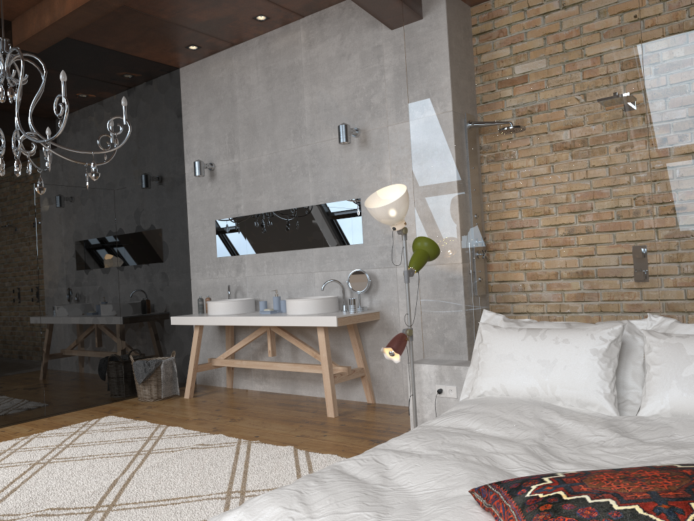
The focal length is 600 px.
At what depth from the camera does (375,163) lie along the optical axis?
4892 mm

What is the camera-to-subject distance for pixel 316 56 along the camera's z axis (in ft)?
17.2

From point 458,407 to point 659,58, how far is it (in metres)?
2.03

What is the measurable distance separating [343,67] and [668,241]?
304 cm

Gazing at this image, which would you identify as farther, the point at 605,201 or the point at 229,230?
the point at 229,230

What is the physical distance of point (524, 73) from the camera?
3.47m

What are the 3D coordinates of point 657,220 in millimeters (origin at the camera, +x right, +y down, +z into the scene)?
(1579, -202, 3062)

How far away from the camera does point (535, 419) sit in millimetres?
2530

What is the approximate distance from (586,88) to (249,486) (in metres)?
2.77

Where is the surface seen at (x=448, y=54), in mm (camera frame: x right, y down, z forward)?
(638, -1287, 3762)

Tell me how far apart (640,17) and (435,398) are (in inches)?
92.9

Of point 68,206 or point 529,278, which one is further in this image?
point 68,206

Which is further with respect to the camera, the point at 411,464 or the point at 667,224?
the point at 667,224

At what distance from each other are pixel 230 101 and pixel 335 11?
1449mm

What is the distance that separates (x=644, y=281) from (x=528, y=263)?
2.03 feet

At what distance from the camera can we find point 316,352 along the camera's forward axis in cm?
496

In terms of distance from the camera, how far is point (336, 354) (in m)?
5.18

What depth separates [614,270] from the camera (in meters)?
3.19

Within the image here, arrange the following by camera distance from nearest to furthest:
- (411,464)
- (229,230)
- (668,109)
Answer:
(411,464), (668,109), (229,230)

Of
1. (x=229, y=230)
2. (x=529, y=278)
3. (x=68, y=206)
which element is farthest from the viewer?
(x=229, y=230)

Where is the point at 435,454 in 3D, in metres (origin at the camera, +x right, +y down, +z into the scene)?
(0.32, 0.70, 2.18)

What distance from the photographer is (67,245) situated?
5340 millimetres

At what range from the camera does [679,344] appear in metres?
2.55
